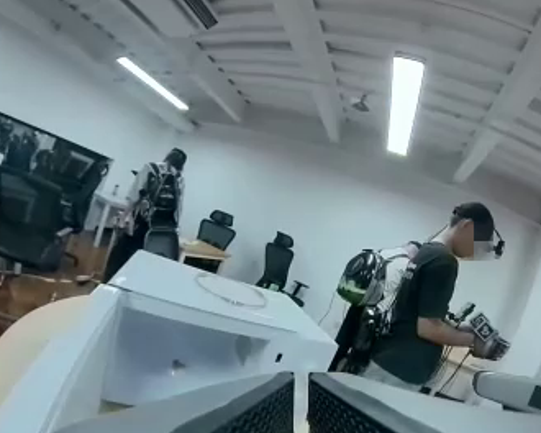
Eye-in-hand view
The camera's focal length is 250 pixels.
Need the closer of the spot at (500, 105) and the spot at (395, 194) to the camera. Answer: That would be the spot at (500, 105).
What's the camera's distance to the spot at (423, 360)? No need to be exact. Answer: It's roughly 0.8 m from the lens.
Length of the straight line joining the spot at (423, 360) and the spot at (459, 122)? No need to be exact. Answer: 2.5 m
